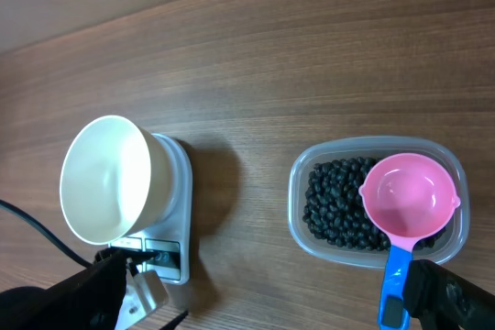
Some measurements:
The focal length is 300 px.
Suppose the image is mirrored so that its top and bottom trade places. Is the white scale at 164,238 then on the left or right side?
Left.
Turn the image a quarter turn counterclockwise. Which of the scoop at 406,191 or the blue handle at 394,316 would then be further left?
The scoop.
